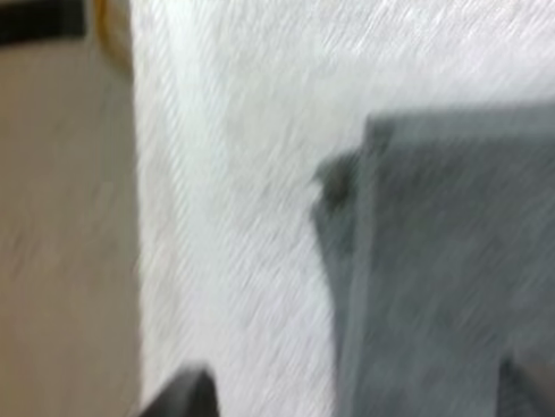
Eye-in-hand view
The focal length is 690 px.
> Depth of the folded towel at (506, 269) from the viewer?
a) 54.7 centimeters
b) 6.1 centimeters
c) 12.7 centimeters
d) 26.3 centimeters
d)
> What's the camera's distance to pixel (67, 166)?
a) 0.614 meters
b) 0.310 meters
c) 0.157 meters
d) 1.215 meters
d)
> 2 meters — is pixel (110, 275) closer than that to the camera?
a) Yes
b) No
a)
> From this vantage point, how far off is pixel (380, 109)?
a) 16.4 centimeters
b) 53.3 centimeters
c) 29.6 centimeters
c)
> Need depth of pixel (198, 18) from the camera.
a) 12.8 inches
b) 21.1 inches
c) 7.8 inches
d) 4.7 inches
a)
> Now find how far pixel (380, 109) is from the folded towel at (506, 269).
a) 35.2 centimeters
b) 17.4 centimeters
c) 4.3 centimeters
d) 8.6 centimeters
d)
